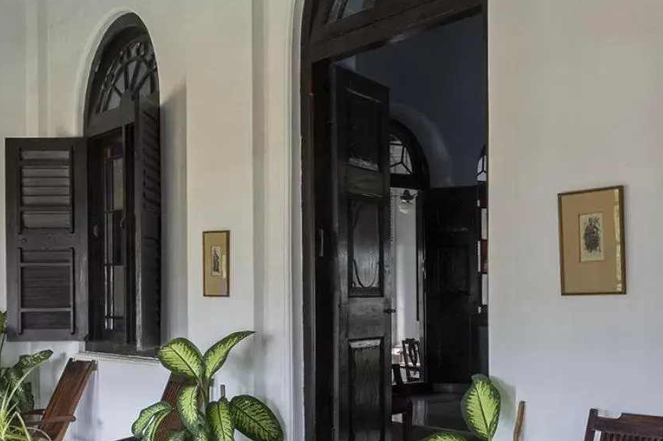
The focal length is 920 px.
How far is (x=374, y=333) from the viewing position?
557 centimetres

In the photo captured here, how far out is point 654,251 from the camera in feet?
10.7

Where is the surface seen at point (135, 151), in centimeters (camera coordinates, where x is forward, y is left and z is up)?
(638, 135, 47)

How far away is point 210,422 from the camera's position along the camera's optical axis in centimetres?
493

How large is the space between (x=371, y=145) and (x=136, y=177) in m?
1.71

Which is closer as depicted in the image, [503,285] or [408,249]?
[503,285]

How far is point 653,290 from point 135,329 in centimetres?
422

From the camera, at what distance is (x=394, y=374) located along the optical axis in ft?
28.8

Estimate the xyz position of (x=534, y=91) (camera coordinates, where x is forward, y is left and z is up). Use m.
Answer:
(3.70, -0.81, 0.52)

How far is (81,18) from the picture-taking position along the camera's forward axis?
7.69m

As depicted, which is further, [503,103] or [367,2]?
[367,2]

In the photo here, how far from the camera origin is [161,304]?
6.39 meters

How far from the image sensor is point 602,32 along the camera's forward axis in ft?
11.3

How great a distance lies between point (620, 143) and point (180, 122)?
368 cm

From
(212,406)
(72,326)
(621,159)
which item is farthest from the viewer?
(72,326)

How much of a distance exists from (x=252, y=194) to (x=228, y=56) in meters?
0.89

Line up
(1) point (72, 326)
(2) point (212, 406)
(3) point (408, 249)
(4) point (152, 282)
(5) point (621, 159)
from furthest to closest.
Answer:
(3) point (408, 249) → (1) point (72, 326) → (4) point (152, 282) → (2) point (212, 406) → (5) point (621, 159)

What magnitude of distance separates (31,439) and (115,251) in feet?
13.0

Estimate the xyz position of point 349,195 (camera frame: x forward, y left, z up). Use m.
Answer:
(5.40, -0.11, 0.14)

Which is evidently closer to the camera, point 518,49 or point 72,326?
point 518,49

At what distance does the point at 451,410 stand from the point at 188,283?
4.14 metres

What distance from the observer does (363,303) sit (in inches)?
215

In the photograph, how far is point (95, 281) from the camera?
7.43 metres
